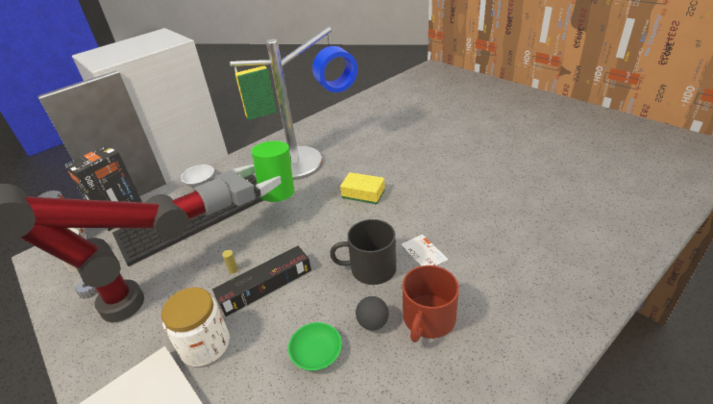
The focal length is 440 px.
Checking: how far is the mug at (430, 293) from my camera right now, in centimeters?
80.3 centimeters
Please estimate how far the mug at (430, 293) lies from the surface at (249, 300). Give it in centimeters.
33.4 centimeters
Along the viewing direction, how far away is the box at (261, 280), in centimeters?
81.6 centimeters
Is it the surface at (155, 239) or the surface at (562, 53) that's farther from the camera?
the surface at (562, 53)
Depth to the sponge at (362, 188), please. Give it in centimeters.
101.7 centimeters
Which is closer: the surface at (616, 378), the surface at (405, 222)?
the surface at (405, 222)
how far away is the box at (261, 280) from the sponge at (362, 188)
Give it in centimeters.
33.0 centimeters
